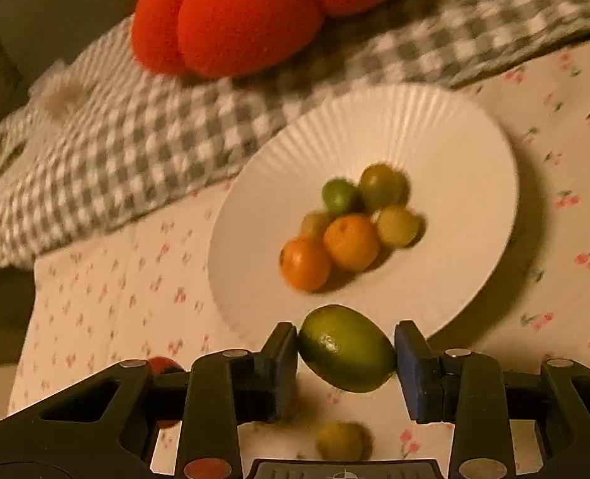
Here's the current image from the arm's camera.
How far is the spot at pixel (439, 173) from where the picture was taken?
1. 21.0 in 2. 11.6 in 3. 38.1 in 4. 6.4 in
2
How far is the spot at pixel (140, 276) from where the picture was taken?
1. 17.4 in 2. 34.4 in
1
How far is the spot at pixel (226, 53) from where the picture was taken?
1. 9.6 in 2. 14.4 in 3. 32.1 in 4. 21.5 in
2
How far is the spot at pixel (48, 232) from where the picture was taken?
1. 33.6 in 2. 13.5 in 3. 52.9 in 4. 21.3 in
4
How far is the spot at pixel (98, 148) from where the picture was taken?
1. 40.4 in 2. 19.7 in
2
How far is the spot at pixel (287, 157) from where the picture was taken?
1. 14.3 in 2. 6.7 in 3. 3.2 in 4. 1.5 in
1
